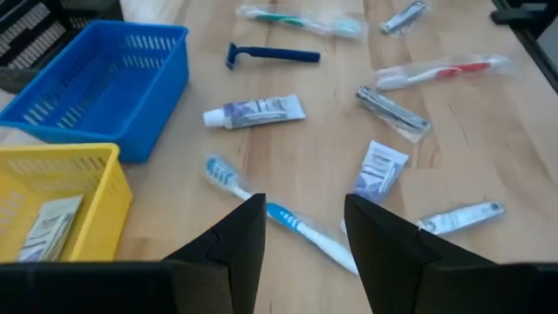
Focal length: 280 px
<question>What forward advance puts the fingertips level with the white mini tube at 262,112? Measure in mm. Just the number.</question>
<answer>184</answer>
<question>Looking down the gripper's axis, how far ahead of the tips is the white-and-blue toothbrush at 221,174? Measure in mm. Just the number.</question>
<answer>125</answer>
<question>From the wrist cam's point of view, where is the blue bin at 101,96 relative to the gripper's aim, horizontally and vertically? Measure in mm.</question>
<answer>212 left and 15 up</answer>
<question>Along the approach direction, how far must the gripper still advance to reach the blue bin at 101,96? Measure in mm. Just the number.</question>
<answer>220</answer>
<question>The white mini tube at 262,112, left or right of the fingertips, and how much? Measure in mm.</question>
<answer>29 left</answer>
<question>Say whether the arm needs to shift left or right to align with the white-and-blue toothbrush at 221,174.</question>
<answer>left</answer>
<question>Find how much the white mini tube at 262,112 is above or below the end effector axis, per the wrist camera. Measure in mm.</question>
<answer>4 up</answer>
